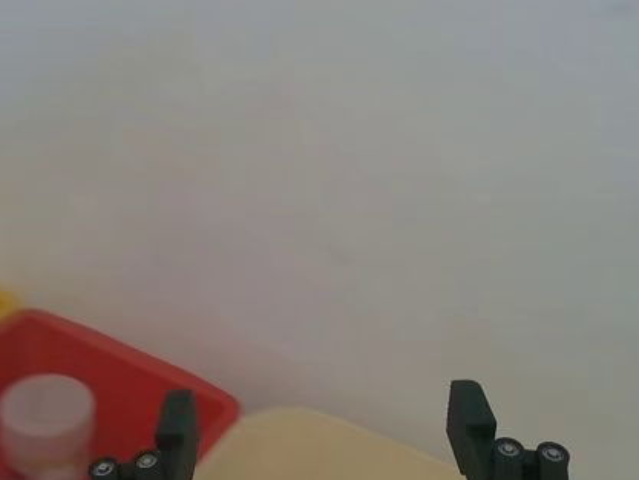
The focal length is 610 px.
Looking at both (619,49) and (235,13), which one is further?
(235,13)

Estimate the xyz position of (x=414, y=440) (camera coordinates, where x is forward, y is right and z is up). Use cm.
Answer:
(40.2, 6.3, -13.5)

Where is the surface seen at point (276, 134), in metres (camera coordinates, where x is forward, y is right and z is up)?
(0.347, -0.025, 0.060)

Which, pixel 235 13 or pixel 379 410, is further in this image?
pixel 379 410

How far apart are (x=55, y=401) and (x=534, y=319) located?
262mm

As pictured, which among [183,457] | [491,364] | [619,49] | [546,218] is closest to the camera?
[183,457]

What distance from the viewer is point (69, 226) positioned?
429 millimetres

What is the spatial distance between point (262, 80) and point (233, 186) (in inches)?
2.71

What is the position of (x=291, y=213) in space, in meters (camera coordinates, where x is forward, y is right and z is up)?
(0.367, -0.017, 0.016)

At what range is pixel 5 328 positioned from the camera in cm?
36.4

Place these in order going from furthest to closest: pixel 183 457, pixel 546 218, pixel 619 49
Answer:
pixel 546 218 > pixel 619 49 > pixel 183 457

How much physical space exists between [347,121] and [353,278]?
0.316ft

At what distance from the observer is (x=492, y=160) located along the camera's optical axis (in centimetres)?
31.2

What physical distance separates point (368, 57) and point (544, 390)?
21.6 centimetres

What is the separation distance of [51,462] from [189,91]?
8.54 inches

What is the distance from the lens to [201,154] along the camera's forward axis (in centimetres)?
37.0

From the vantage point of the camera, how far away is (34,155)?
0.416 m

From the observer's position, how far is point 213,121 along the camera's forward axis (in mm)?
358

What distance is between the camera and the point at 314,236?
368 mm

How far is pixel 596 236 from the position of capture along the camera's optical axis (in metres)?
0.309

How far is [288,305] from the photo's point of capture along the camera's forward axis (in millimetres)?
395

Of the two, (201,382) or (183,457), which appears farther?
(201,382)

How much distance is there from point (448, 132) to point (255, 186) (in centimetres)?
11.9
